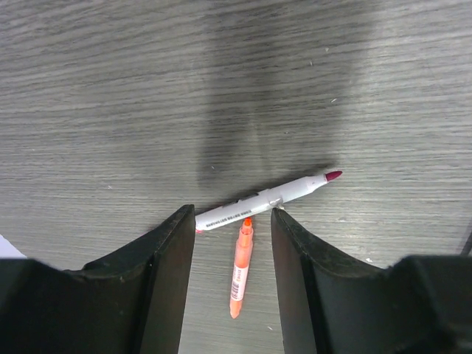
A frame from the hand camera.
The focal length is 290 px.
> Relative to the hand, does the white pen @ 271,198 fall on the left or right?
To line up with the white pen @ 271,198, the gripper must shift right.
